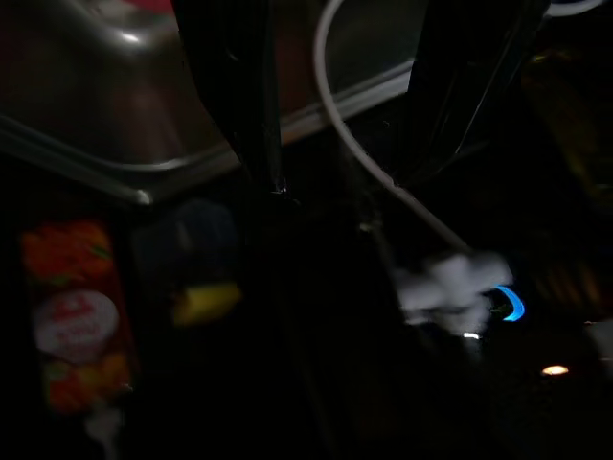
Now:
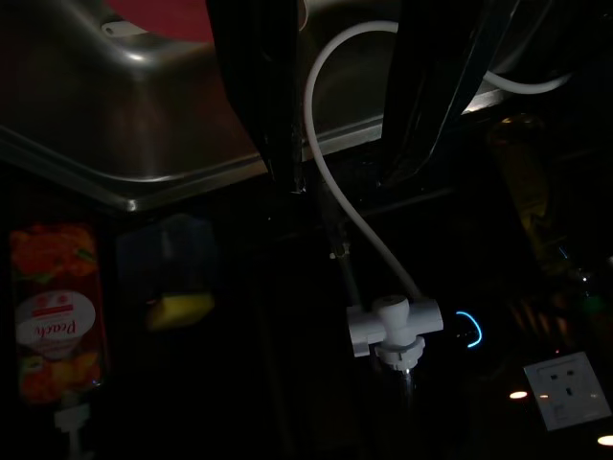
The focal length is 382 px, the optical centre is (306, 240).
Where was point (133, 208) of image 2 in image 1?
[144, 199]
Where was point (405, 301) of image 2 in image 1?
[459, 255]
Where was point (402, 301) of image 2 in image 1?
[456, 256]
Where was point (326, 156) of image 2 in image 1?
[345, 119]
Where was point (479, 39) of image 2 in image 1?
on the gripper
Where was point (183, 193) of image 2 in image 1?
[195, 177]
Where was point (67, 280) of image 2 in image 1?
[84, 280]
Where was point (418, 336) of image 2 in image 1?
[477, 295]
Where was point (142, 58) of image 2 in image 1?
[135, 38]
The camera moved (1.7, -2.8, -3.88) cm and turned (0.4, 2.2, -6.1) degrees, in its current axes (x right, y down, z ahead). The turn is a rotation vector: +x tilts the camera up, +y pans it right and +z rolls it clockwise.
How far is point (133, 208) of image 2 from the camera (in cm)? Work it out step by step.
Same point in image 1: (144, 199)
Lens distortion: small
With the camera's turn undone = (144, 199) rotated by (-0.4, -2.2, 6.1) degrees = (132, 183)
Disparity in y = 183 − 208 = -25 px
Pixels from centre = 183 − 240 = -57 px
Depth = (focal length × move down − pixels from centre × move ahead) / disparity = (382 × (-2.8) − (-57) × (-3.88)) / (-25) = (-1069.6 − 221.16) / (-25) = -1290.76 / (-25) = 51.6 cm
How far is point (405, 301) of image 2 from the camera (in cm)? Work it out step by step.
Same point in image 1: (459, 255)
Lens distortion: small
With the camera's turn undone = (459, 255) rotated by (-0.4, -2.2, 6.1) degrees = (440, 273)
Disparity in x = 440 − 405 = 35 px
Pixels from centre = 440 − 306 = 134 px
Depth = (focal length × move right − pixels from centre × move ahead) / disparity = (382 × 1.7 − 134 × (-3.88)) / 35 = (649.4 − (-519.92)) / 35 = 1169.32 / 35 = 33.4 cm
